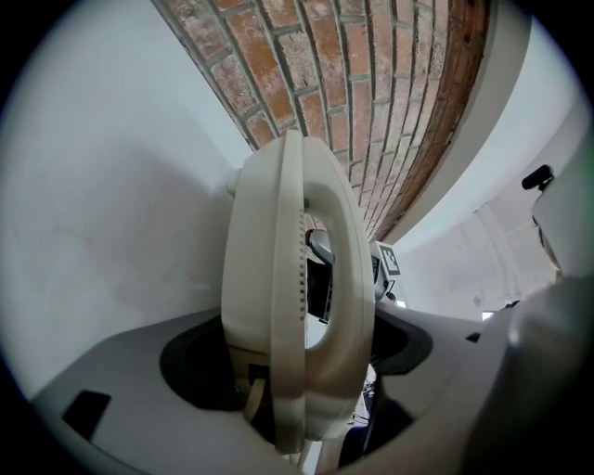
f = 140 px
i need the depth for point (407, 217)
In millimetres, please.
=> 783 mm
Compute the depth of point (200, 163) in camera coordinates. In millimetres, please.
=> 142 mm
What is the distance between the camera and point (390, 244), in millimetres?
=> 1159 mm
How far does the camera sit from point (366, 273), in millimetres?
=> 65 mm
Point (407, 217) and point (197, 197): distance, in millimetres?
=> 1058 mm
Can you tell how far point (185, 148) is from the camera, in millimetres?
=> 116 mm
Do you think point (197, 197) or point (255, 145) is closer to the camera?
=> Point (197, 197)
